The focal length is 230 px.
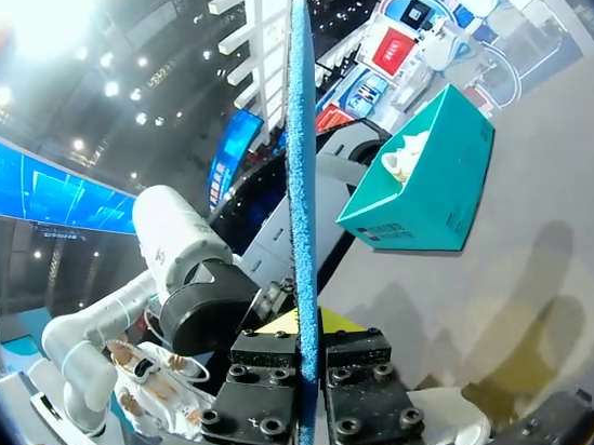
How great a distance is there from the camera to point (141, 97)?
144.83 inches

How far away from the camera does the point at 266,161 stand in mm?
2606

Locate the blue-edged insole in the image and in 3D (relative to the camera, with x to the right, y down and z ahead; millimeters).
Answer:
(301, 193), at (1, -9, 69)

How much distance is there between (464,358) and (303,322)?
231 mm

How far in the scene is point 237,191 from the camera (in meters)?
2.59

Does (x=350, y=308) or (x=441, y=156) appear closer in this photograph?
(x=441, y=156)

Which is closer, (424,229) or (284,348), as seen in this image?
(284,348)

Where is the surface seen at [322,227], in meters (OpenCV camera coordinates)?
(0.296, 0.054, 2.616)

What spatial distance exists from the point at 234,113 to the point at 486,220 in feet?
23.53

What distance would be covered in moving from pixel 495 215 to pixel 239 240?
2.64 meters

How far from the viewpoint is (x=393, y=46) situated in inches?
185.41

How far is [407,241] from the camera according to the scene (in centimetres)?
40.5

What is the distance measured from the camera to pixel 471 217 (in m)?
0.29

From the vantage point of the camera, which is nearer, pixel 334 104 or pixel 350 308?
pixel 350 308

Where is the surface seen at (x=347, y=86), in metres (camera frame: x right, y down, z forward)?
(1.597, -4.468, 6.456)

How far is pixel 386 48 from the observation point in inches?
193.00

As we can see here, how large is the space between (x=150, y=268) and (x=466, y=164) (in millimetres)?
499

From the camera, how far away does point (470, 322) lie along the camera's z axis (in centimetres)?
19.3
